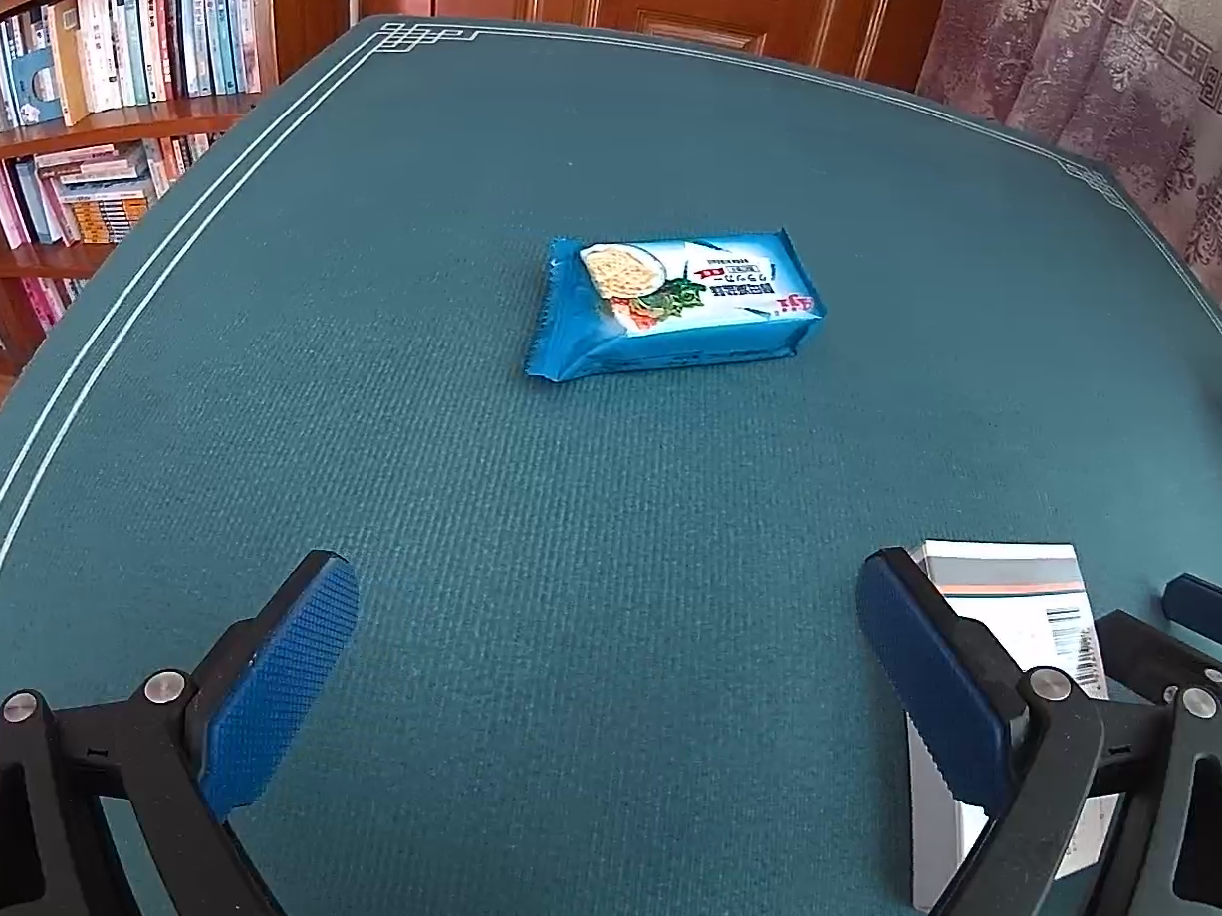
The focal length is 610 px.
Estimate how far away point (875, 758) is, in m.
0.123
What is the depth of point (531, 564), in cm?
15.2
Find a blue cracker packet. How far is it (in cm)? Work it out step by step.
Position in the image: (664, 303)
Edges: (542, 310), (819, 300)
Size in the image = sqrt((819 - 542)^2 + (310 - 300)^2) = 277 px
Real size: about 9.7 cm
Depth = focal length * real size / size in the image = 610 * 9.7 / 277 = 21.4 cm
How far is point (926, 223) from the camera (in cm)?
30.9
